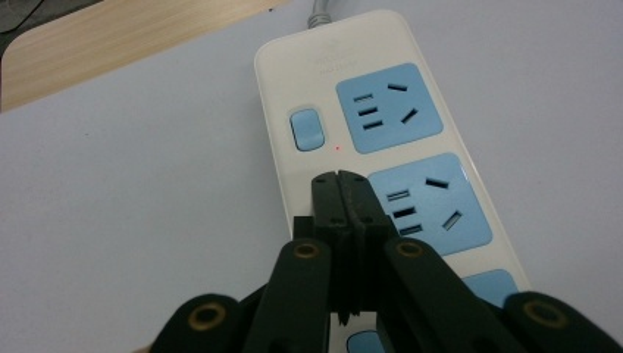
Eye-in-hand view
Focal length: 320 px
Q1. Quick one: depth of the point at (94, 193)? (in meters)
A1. 0.163

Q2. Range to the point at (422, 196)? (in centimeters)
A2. 11.1

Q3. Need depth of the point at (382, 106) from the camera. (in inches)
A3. 4.9

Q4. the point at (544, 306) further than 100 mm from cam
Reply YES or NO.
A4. NO

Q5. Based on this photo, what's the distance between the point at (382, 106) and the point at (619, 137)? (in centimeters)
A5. 10.8

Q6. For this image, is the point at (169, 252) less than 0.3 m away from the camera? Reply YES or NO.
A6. YES

